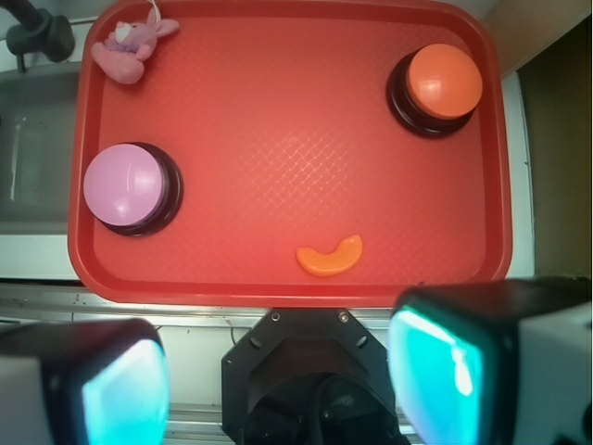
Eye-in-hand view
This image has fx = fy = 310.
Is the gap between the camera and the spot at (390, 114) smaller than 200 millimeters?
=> no
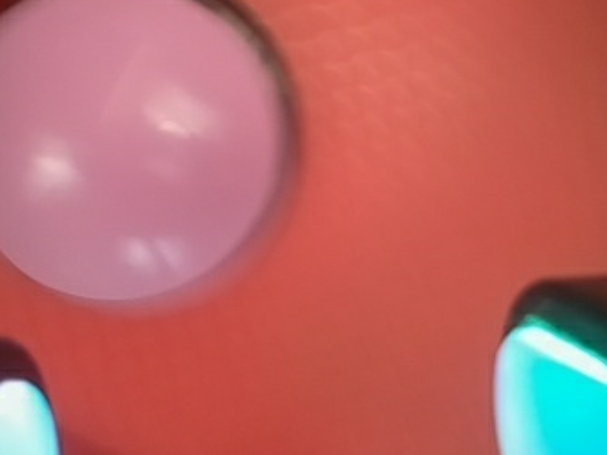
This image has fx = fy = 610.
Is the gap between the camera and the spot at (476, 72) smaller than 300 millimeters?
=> yes
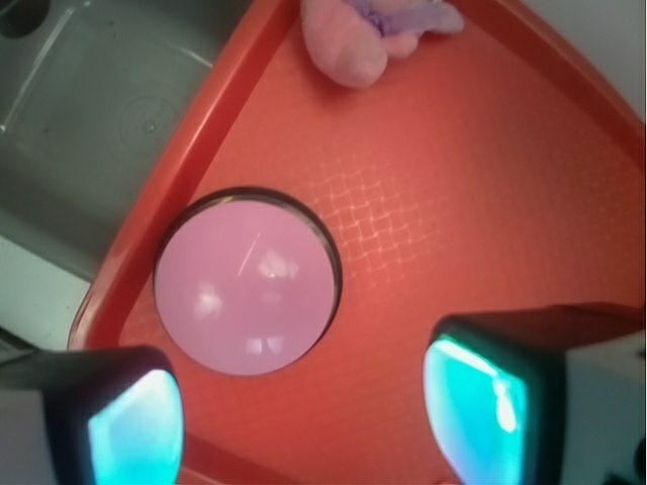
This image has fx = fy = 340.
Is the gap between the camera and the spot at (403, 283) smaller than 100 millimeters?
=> no
